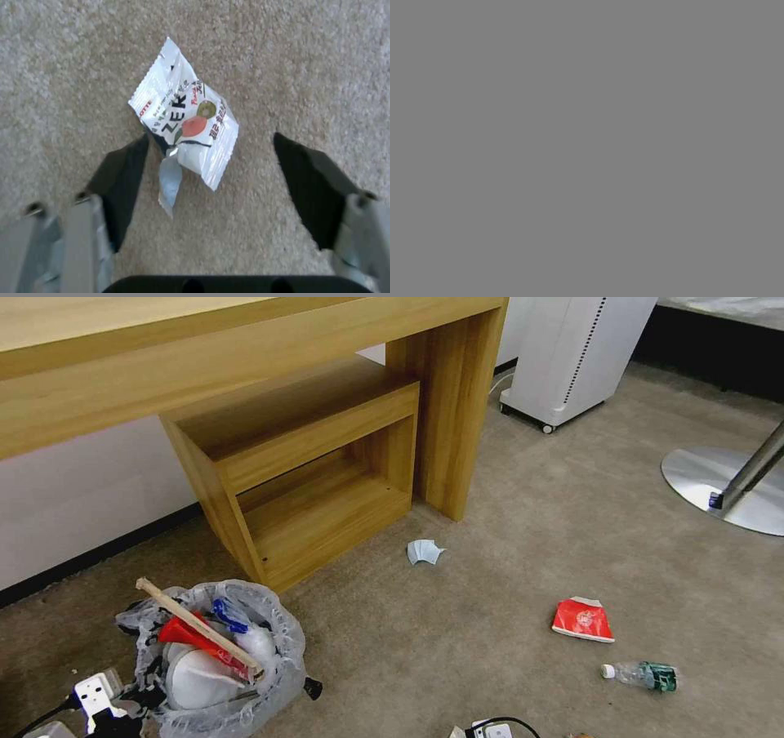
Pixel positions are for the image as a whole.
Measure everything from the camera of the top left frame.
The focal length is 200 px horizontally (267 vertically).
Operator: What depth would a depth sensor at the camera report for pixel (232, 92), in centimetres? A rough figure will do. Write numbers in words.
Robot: fifteen centimetres
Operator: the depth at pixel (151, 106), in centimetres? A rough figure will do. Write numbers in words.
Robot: fourteen centimetres
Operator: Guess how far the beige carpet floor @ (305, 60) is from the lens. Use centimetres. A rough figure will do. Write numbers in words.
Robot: fifteen centimetres
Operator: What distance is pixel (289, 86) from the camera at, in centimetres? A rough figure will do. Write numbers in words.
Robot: fifteen centimetres
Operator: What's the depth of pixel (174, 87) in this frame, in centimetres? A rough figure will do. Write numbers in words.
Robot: fourteen centimetres
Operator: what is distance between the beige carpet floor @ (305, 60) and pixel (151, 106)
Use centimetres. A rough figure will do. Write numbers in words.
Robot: twelve centimetres
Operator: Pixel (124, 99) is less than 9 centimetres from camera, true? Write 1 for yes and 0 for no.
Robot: 0
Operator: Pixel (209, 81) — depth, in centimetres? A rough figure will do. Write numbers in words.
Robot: fifteen centimetres
